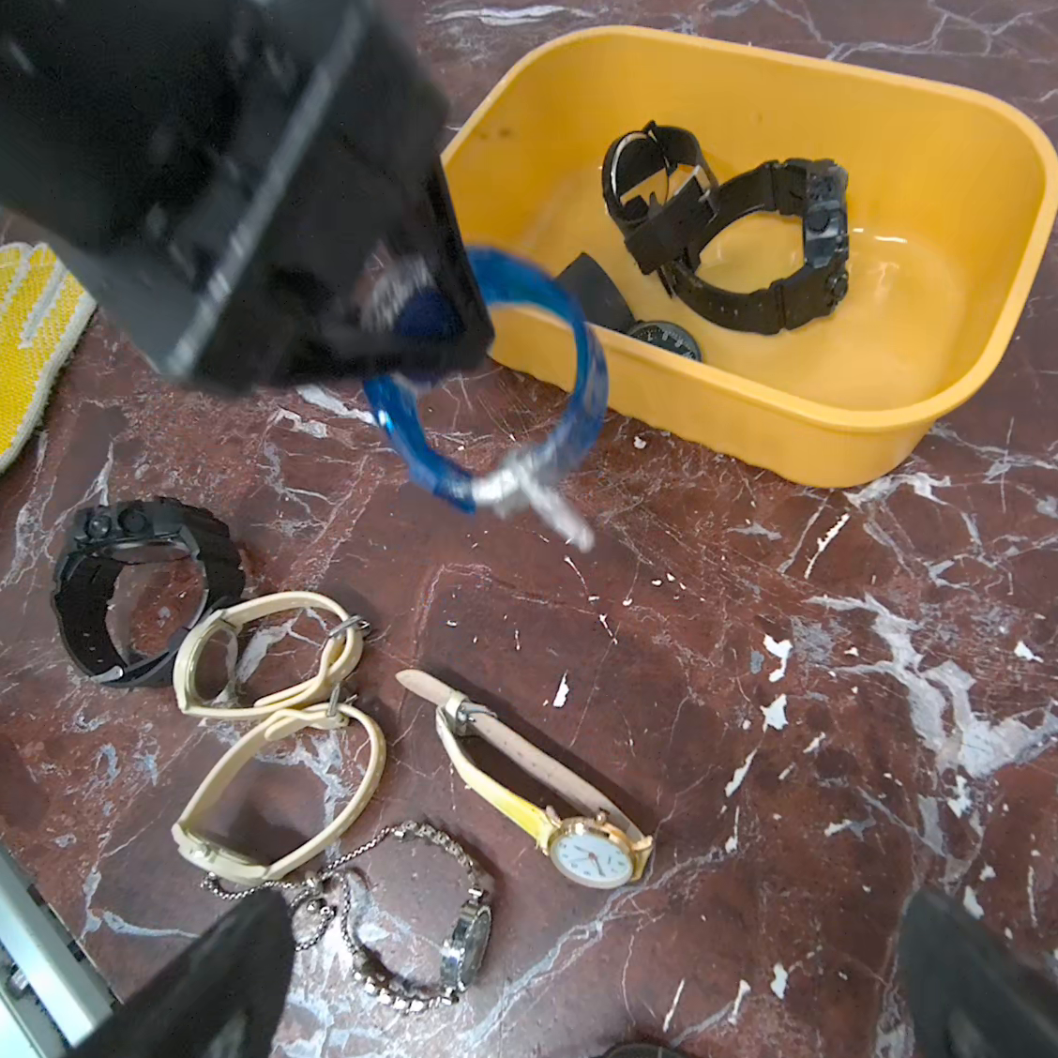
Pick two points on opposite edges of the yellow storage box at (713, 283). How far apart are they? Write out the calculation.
Real size ≈ 16.7 cm
Edge pixels: (658, 429), (800, 56)
Size in pixels = √((800 - 658)² + (429 - 56)²) = 399 px
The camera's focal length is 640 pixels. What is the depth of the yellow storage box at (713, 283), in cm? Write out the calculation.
Depth = focal length × real size / size in pixels = 640 × 16.7 / 399 = 26.8 cm
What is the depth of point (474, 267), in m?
0.191
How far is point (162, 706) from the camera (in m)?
0.280
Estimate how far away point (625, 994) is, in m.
0.215
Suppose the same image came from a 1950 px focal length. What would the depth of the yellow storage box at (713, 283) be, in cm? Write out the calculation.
Depth = focal length × real size / size in pixels = 1950 × 16.7 / 399 = 81.6 cm
